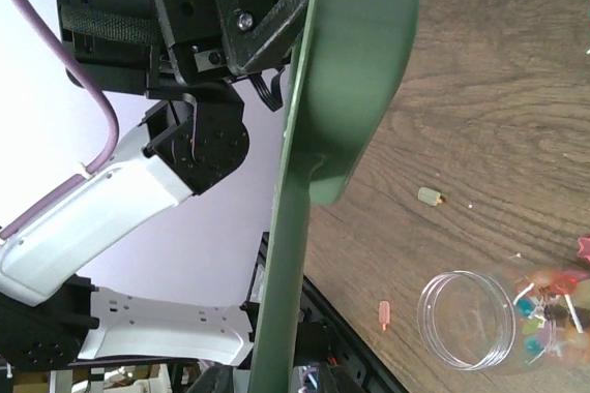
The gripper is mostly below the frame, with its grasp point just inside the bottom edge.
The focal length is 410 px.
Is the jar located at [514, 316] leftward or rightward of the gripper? Right.
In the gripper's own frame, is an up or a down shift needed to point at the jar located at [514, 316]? Down.
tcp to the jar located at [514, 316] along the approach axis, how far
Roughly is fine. 12 centimetres.
